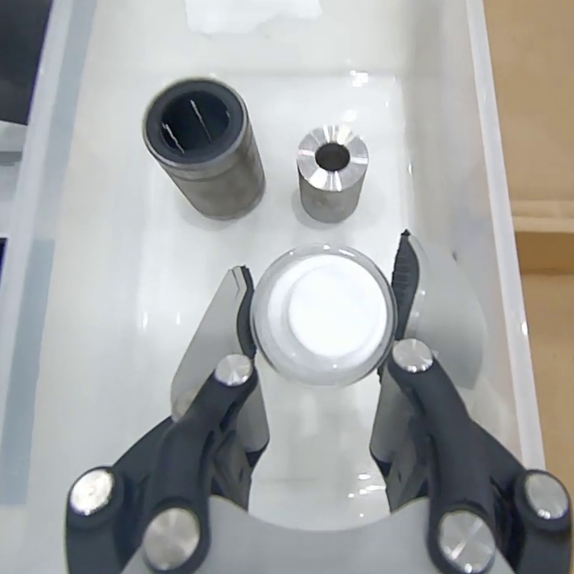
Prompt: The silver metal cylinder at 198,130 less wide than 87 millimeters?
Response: yes

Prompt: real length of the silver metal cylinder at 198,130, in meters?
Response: approximately 0.077 meters

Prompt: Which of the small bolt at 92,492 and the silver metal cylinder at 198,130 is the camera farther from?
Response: the silver metal cylinder

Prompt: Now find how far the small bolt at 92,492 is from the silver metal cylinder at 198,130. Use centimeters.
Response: approximately 19.6 centimeters

